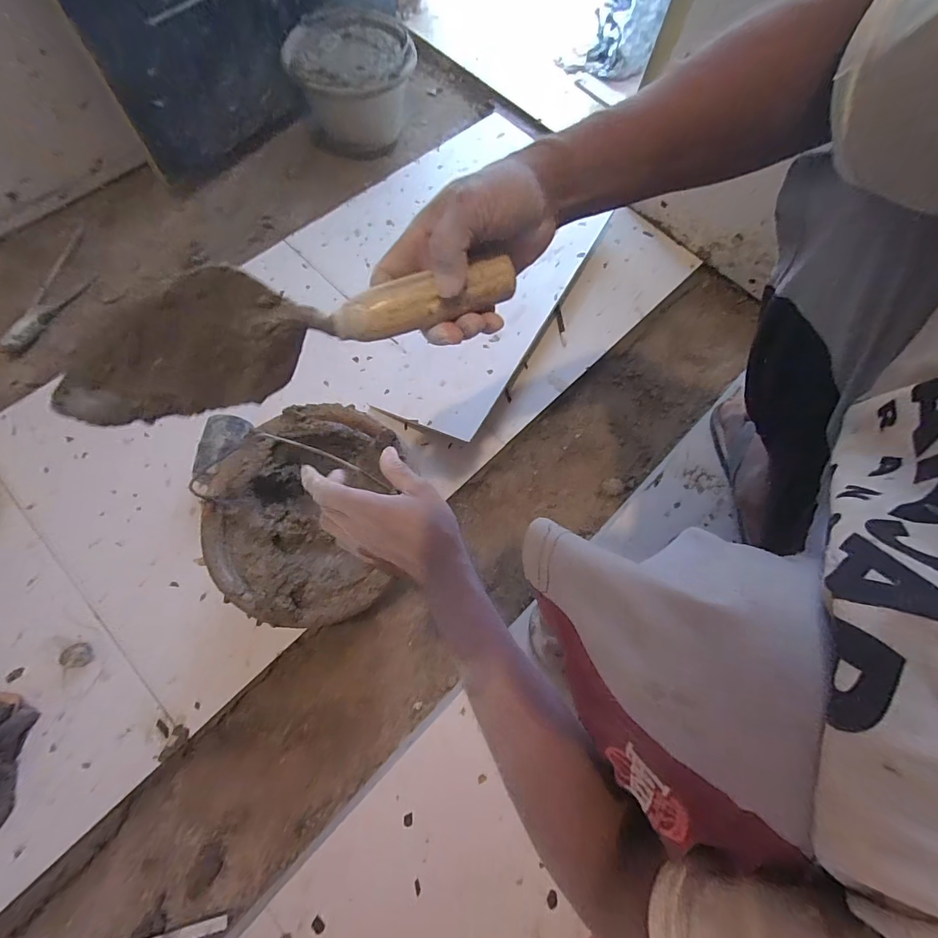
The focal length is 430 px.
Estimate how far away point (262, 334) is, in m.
0.258
